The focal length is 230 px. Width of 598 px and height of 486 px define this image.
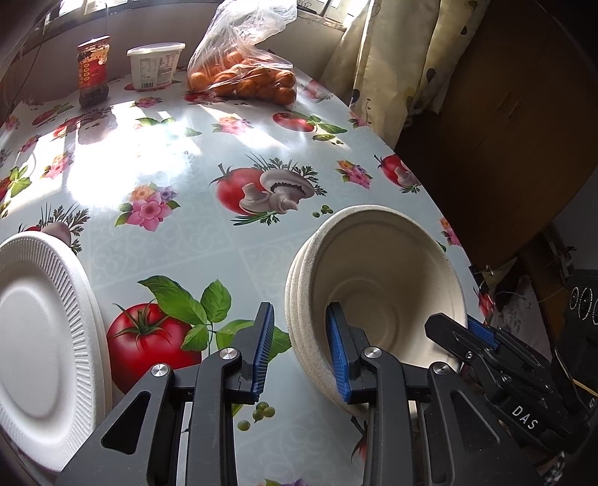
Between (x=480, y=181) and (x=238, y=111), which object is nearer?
(x=238, y=111)

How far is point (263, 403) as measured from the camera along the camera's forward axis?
0.119 meters

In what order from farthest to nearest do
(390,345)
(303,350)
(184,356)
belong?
1. (390,345)
2. (184,356)
3. (303,350)

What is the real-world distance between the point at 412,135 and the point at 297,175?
0.887m

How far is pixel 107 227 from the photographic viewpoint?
0.466 ft

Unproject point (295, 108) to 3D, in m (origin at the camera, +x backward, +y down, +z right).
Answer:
(-0.367, -0.264, -0.003)

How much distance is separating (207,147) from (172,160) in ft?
0.149

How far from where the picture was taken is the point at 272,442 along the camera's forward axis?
0.105m

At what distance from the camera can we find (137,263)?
13.9 cm

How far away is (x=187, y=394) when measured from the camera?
0.064 m

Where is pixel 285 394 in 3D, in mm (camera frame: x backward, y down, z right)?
(-126, 92, -8)

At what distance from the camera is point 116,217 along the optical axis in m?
0.149

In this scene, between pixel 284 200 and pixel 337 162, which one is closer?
pixel 284 200

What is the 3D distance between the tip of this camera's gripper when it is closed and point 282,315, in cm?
3.0

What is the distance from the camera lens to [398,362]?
70 mm

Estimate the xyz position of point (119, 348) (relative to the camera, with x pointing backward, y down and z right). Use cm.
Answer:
(-10.4, 6.3, -11.5)

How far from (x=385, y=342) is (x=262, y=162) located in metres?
0.219

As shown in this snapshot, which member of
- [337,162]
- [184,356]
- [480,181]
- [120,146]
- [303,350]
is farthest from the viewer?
[480,181]

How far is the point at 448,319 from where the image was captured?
121 mm

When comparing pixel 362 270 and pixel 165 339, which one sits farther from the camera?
pixel 362 270

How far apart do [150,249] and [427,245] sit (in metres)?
0.208

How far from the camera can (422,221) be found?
11.25 inches

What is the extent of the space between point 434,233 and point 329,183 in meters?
0.168

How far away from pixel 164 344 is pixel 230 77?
39.9 cm

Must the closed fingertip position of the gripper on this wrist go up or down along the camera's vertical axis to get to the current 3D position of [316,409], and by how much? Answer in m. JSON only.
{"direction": "down", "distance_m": 0.070}

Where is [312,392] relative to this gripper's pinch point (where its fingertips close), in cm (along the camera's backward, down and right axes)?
(-0.1, 5.9, 1.0)

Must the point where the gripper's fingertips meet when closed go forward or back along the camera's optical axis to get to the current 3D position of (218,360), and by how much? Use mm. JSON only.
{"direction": "back", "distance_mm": 56}
